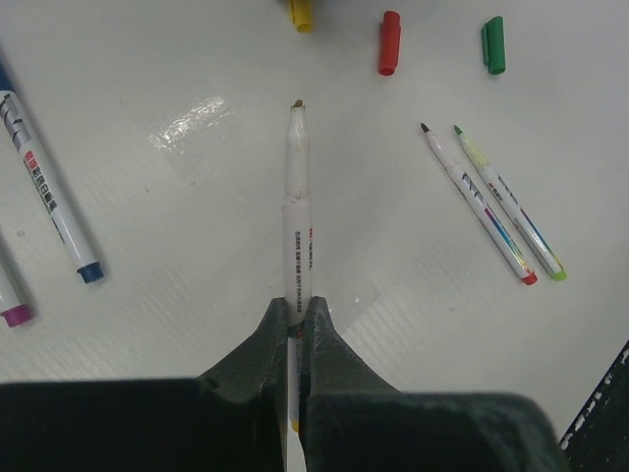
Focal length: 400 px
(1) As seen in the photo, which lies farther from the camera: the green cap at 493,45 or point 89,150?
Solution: the green cap at 493,45
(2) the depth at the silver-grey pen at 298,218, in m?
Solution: about 0.131 m
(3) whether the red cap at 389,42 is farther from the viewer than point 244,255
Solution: yes
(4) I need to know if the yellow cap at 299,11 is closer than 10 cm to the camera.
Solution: no
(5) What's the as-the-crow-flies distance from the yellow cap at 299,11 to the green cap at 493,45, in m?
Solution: about 0.148 m
